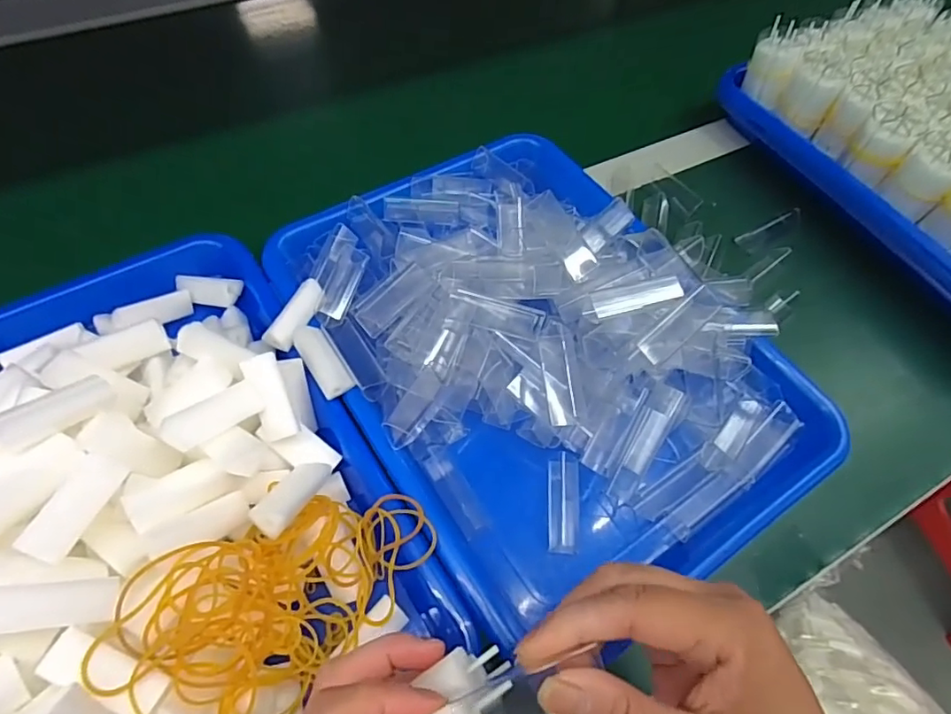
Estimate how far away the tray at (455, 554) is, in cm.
34.9
